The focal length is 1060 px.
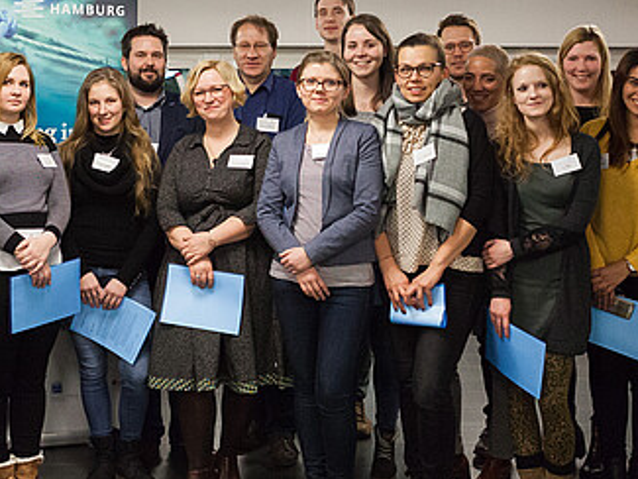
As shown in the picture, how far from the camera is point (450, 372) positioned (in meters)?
3.44

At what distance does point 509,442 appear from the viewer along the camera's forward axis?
12.0 ft

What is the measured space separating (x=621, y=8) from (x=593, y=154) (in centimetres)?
692

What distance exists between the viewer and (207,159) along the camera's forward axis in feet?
11.9

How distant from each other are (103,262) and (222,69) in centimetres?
82

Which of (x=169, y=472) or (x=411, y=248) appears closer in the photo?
(x=411, y=248)

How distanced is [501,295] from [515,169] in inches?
15.9

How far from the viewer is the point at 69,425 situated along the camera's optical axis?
4433 mm

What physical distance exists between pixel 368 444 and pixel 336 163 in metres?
1.64

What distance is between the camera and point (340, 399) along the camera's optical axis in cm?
344

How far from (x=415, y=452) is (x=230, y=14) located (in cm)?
658

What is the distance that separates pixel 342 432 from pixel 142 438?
101 centimetres

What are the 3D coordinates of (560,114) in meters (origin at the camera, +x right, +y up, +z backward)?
(0.76, 0.40, -3.40)

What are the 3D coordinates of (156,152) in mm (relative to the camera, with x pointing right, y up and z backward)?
(-612, 328, -3951)

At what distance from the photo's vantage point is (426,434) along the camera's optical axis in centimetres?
348

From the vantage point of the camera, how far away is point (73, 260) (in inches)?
145

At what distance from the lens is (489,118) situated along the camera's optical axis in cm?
394

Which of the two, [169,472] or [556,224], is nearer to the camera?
[556,224]

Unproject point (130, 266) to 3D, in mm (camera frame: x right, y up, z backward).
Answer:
(-671, -94, -3759)

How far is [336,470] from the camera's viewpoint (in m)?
3.53
